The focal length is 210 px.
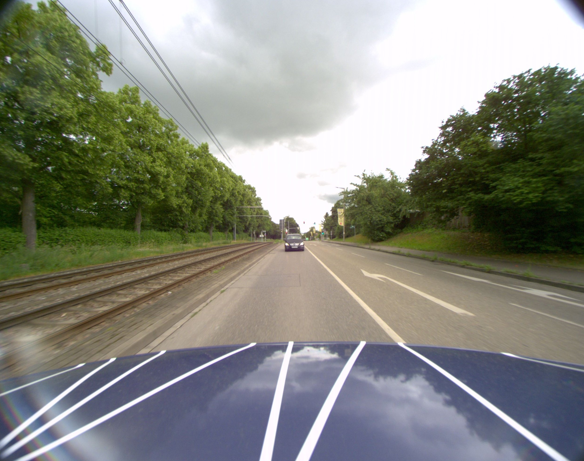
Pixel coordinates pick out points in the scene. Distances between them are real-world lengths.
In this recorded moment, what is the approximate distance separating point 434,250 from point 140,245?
79.6ft

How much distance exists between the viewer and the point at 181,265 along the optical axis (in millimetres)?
11787

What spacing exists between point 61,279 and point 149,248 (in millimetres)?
11276

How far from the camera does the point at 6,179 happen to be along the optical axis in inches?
374

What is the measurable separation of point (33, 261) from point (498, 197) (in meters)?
19.1

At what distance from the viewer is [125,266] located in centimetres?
1105

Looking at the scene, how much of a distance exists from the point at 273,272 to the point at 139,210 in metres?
15.7

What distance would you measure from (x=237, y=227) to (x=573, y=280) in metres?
47.3

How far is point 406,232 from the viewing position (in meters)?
25.0

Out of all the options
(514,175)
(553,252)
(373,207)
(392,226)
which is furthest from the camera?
(373,207)

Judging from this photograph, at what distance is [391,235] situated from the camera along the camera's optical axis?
26443 mm

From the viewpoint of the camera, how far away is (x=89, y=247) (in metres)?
14.0

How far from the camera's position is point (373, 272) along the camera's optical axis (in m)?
8.48

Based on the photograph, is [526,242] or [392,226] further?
[392,226]

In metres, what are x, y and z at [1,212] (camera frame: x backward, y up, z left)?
(-10.88, 0.90, 14.85)

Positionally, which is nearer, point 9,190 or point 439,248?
point 9,190

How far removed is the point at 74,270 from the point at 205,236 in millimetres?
22187

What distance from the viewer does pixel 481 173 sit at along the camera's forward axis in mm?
9352

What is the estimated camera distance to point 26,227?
13.4 metres

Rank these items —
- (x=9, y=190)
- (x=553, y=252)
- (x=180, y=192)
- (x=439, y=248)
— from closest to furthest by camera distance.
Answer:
1. (x=553, y=252)
2. (x=9, y=190)
3. (x=439, y=248)
4. (x=180, y=192)

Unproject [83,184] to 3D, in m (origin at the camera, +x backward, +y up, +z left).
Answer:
(-13.68, 2.90, 13.33)

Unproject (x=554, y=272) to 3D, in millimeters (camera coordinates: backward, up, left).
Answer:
(-7906, -1577, -9782)
